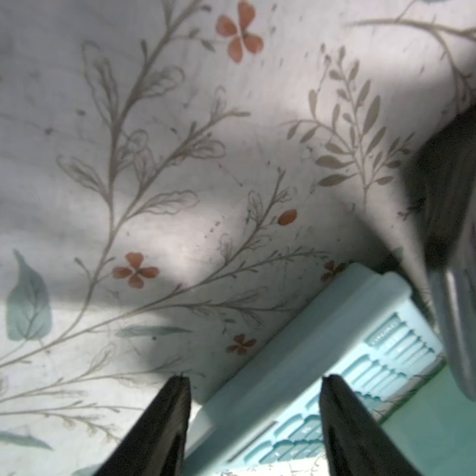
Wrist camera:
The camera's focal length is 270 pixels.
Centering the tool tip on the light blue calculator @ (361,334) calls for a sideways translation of 42 millimeters right.
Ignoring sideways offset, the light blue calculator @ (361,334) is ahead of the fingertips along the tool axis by 13 millimeters.
